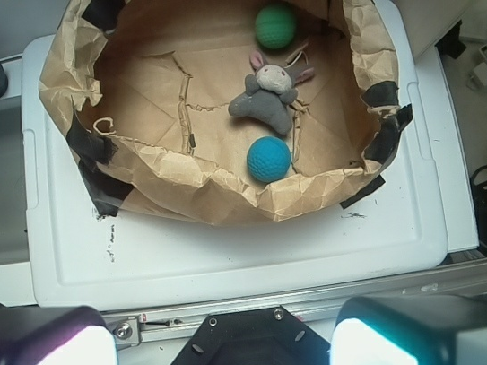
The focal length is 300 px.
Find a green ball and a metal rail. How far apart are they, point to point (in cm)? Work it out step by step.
Green ball: pixel (275, 27), depth ≈ 28.3 cm
Metal rail: pixel (300, 304), depth ≈ 27.9 cm
Difference in the image plane ≈ 27.2 cm
Depth difference = 28.3 - 27.9 = 0.4 cm
Straight-line distance = √(difference in the image plane² + depth difference²) = √(27.2² + 0.4²) = 27.2 cm
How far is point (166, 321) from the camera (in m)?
0.285
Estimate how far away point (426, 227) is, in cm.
28.2
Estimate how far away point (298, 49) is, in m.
0.296
